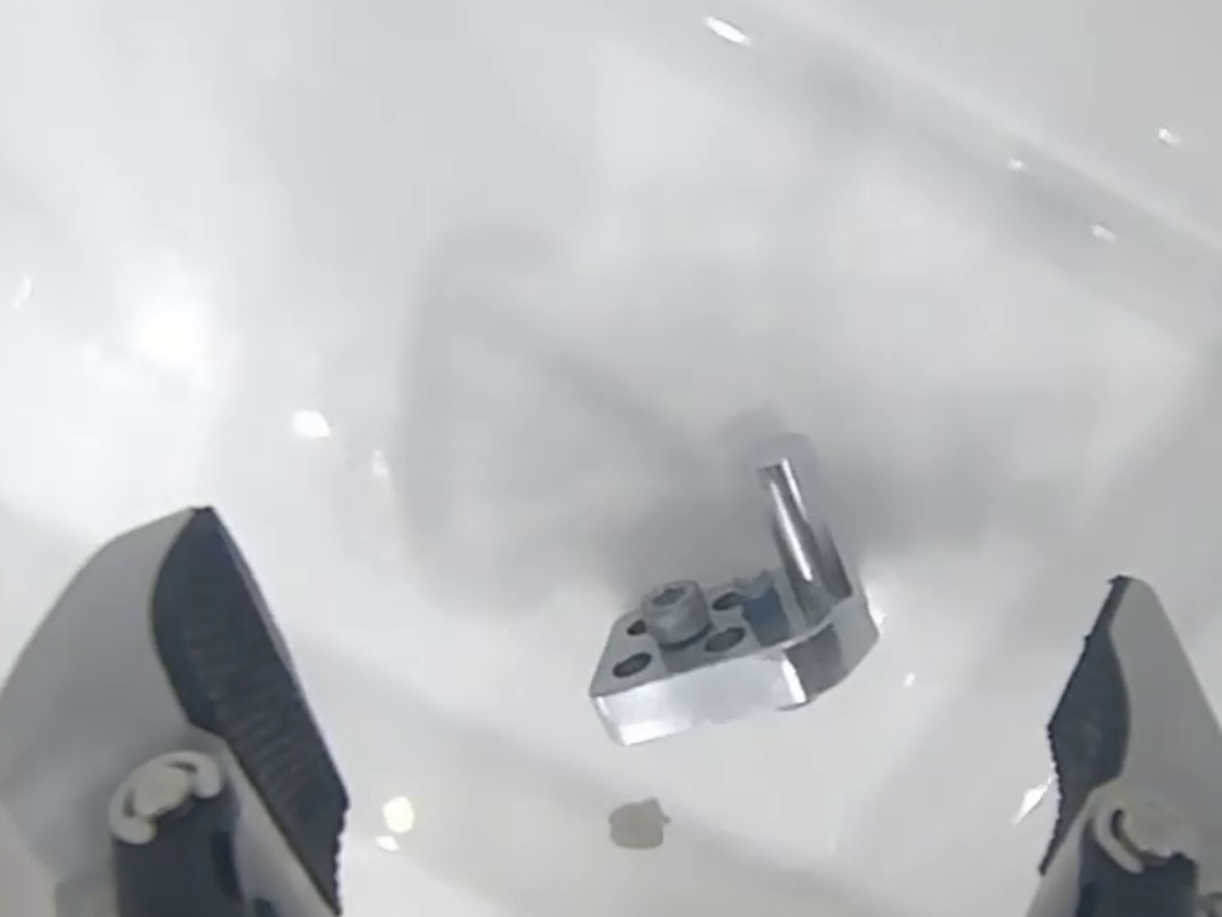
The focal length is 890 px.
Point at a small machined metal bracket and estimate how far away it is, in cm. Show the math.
Position in the image: (726, 651)
Endpoints: (649, 741), (833, 536)
Size in pixels = √((833 − 649)² + (741 − 536)²) = 275 px
Real size ≈ 4.4 cm
Distance = focal length × real size / size in pixels = 890 × 4.4 / 275 = 14.2 cm
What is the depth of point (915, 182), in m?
0.12
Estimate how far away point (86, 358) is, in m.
0.15
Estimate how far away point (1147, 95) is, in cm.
11.0
